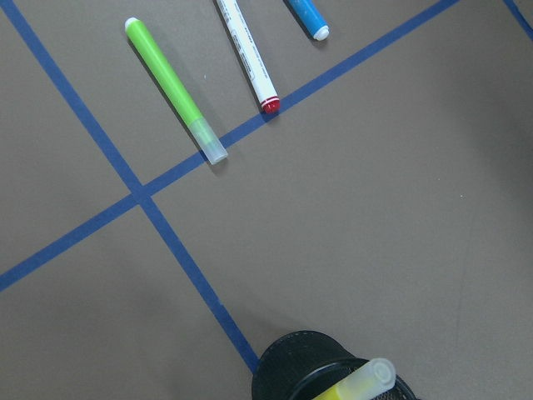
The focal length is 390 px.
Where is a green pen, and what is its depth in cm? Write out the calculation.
Pixel: (137, 32)
Endpoints: (128, 18), (220, 159)
Span in pixels = √((220 − 128)² + (159 − 18)²) = 168 px
Real span ≈ 13.3 cm
Distance = focal length × real span / span in pixels = 390 × 13.3 / 168 = 30.9 cm
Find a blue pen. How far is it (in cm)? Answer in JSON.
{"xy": [311, 18], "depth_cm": 32.8}
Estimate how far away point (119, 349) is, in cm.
28.2
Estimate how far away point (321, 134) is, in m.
0.33
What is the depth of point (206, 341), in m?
0.29
